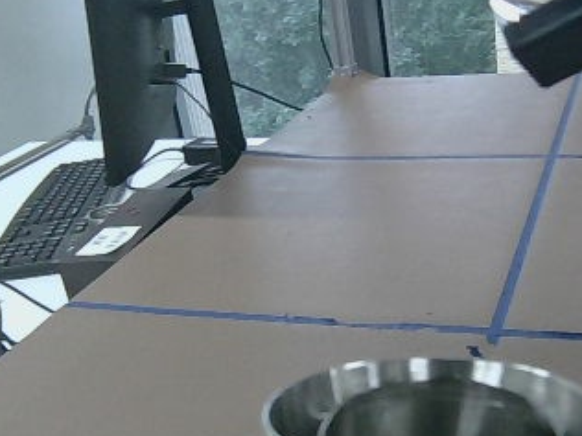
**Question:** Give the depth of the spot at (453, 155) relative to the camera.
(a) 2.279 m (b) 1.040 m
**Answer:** (b)

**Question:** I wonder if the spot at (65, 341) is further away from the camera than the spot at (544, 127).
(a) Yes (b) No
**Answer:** (b)

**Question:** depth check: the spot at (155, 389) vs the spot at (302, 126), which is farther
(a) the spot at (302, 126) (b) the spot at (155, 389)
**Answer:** (a)

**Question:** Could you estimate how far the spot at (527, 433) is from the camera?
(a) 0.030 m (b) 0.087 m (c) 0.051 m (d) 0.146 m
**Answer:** (d)

